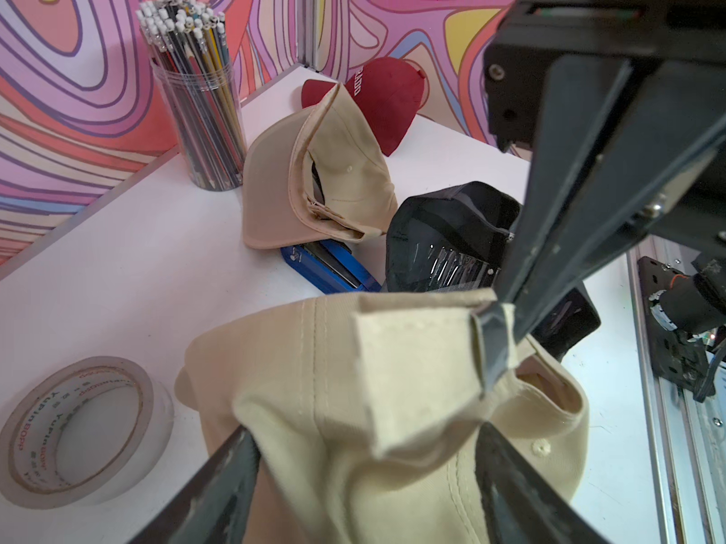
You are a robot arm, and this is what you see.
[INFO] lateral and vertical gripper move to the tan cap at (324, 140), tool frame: left: 52 mm, up: 46 mm
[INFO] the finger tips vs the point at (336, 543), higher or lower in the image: higher
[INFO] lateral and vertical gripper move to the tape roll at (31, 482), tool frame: left: 233 mm, down: 134 mm
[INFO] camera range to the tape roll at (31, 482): 213 mm
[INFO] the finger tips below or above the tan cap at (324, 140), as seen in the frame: below
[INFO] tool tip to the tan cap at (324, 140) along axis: 370 mm
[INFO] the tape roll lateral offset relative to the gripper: left: 233 mm
